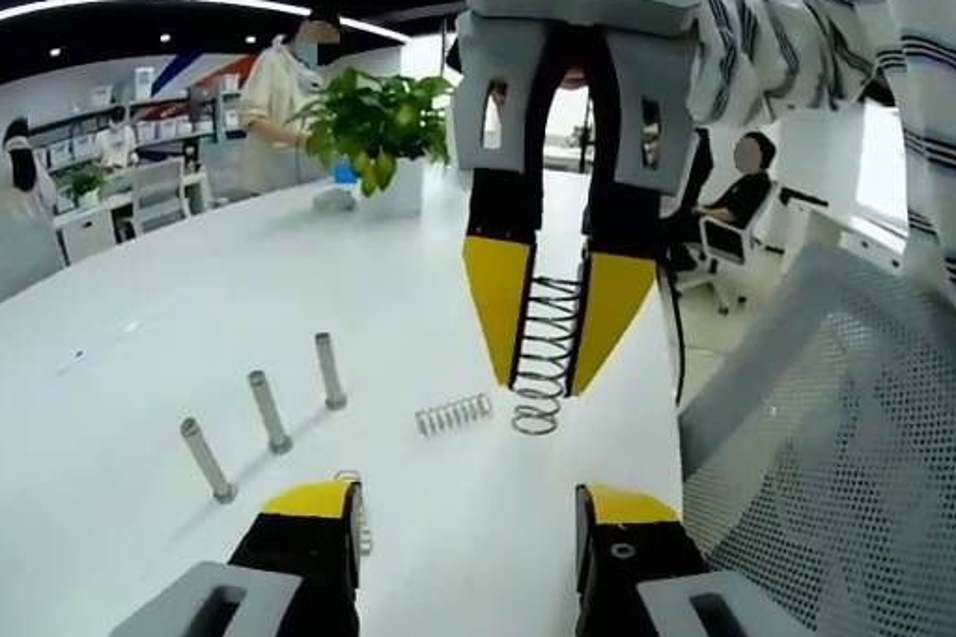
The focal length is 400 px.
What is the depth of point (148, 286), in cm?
46.5
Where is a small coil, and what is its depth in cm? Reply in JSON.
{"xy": [465, 410], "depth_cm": 26.9}
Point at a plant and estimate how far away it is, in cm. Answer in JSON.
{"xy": [370, 120], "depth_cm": 67.5}
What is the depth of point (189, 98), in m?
2.903
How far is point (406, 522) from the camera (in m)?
0.187
